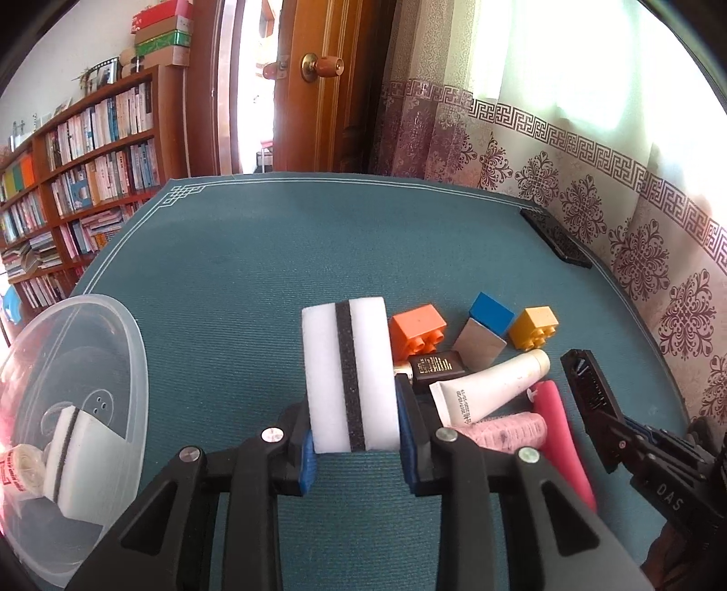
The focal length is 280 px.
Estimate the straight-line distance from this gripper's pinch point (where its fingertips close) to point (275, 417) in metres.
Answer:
0.057

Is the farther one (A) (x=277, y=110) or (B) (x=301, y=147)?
(B) (x=301, y=147)

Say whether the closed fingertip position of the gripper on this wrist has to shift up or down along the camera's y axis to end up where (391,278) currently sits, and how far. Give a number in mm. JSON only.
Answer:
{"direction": "up", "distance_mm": 64}

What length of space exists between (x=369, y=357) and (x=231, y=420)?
0.107 meters

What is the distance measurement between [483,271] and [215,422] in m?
0.277

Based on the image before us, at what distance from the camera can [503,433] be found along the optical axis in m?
0.128

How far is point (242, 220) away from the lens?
11.90 inches

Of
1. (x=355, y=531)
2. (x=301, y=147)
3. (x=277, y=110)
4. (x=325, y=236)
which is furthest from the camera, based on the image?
(x=301, y=147)

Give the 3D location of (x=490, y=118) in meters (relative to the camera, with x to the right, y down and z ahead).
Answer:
(0.277, -0.404, 0.433)

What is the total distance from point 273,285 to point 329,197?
198mm

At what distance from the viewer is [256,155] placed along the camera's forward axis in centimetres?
257.4

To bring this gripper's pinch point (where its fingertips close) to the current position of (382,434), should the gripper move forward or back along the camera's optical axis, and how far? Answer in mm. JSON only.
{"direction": "back", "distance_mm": 50}

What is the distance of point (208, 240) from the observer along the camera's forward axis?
268 mm

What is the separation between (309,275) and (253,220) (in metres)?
0.129

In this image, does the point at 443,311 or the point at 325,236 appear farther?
the point at 325,236

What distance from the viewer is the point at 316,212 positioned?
32.5cm

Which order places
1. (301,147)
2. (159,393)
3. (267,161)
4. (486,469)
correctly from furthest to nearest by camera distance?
(267,161) → (301,147) → (159,393) → (486,469)

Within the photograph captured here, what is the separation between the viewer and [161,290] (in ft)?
0.684

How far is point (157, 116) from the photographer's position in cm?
60.2

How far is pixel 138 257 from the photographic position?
0.240 meters

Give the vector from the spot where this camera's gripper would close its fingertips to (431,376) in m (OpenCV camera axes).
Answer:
(0.044, 0.004, 0.028)

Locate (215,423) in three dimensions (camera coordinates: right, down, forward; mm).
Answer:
(-83, 66, 138)

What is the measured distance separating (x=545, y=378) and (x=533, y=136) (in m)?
0.516

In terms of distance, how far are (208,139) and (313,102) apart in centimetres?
72.2

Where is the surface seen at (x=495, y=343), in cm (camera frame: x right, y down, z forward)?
(8.7, 2.1, 16.1)

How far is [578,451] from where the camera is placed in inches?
5.30

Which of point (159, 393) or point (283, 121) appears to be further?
point (283, 121)
